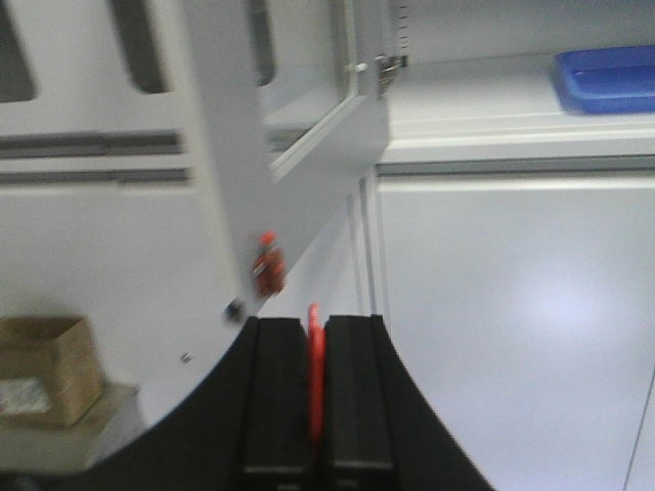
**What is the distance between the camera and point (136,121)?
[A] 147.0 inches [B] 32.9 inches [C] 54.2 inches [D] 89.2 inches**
B

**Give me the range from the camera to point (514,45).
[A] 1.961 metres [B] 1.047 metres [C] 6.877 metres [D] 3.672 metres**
B

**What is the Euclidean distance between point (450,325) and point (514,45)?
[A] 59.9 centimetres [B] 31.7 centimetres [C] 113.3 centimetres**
A

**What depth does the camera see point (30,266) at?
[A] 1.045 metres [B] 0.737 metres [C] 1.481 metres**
A

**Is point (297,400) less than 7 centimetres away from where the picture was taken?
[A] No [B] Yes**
A

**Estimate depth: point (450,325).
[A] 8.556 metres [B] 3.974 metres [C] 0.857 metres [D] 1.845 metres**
C

